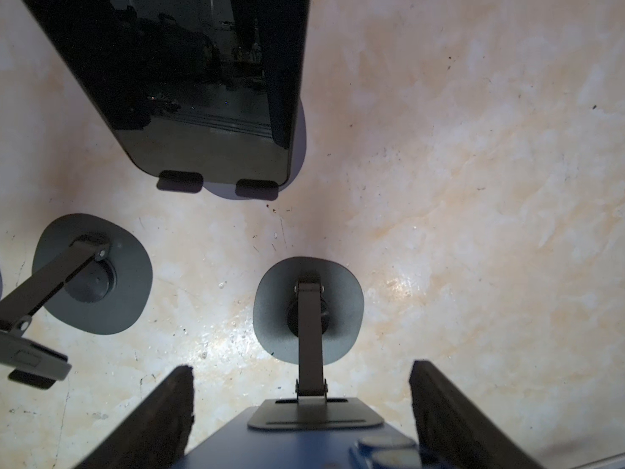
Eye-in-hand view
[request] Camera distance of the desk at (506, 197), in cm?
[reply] 20.6 cm
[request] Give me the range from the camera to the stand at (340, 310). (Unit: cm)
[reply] 21.8 cm
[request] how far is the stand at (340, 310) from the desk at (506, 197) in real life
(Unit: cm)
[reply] 14.1 cm
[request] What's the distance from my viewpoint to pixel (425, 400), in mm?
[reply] 86 mm
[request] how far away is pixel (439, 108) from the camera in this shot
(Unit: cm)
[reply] 19.0 cm
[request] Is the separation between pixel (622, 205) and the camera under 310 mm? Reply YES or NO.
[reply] YES
